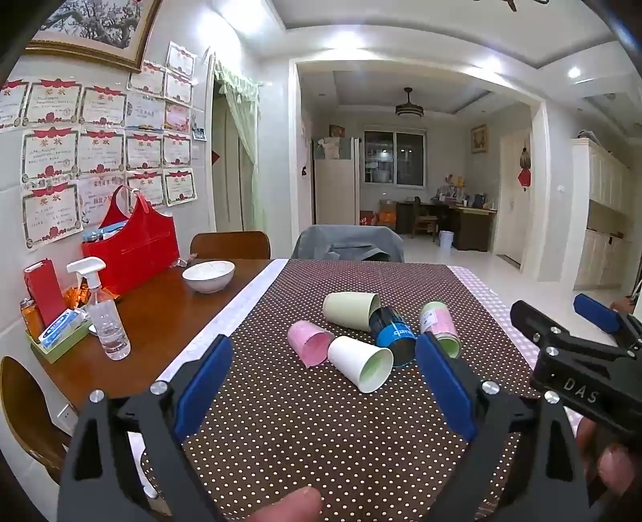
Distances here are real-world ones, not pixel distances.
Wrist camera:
Input: For the log: distance between the spot at pixel (474, 265) and the spot at pixel (312, 115)?
Output: 338 centimeters
Input: Please tell me the depth of the spot at pixel (265, 404) as seen from the camera.
Output: 31 centimeters
Input: Range to the spot at pixel (474, 265)?
Output: 296 centimeters
Input: What's the z-distance of the spot at pixel (138, 111) from the camera?
Output: 73 centimeters
Input: How far off is the spot at pixel (422, 124) from whoever took this picture?
Output: 422 centimeters
Input: Looking at this photo, is the spot at pixel (255, 227) or the spot at pixel (312, 115) farther from where the picture was taken?
Output: the spot at pixel (312, 115)
Input: What depth would a depth sensor at the camera report for the spot at pixel (376, 109)?
Output: 407 centimeters
Input: How far do you reckon the spot at pixel (376, 109) is from the spot at pixel (265, 404)?
Output: 516 centimeters
